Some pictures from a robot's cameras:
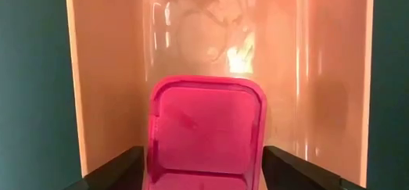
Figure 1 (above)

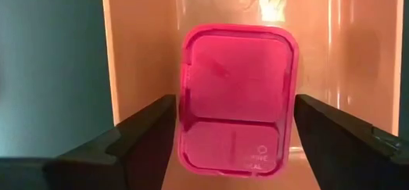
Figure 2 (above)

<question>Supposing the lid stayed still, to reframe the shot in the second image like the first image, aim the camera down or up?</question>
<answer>up</answer>
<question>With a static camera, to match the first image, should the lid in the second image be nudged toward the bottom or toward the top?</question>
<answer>toward the bottom</answer>
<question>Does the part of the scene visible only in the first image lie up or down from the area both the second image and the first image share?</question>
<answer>up</answer>
